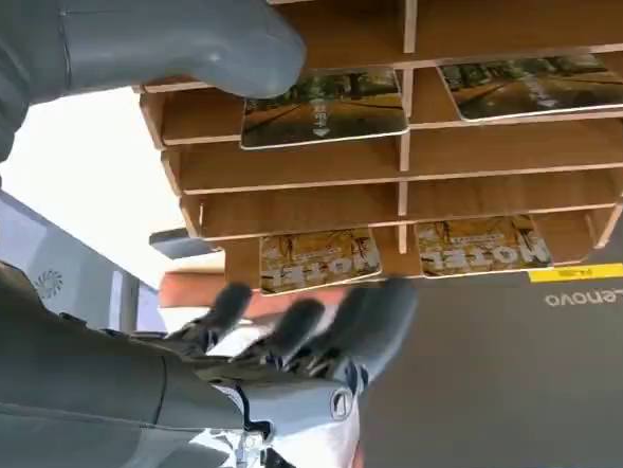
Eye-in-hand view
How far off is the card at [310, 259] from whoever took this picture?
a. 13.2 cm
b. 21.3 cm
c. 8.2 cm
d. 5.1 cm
b.
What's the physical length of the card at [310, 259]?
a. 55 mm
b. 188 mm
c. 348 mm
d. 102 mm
a.
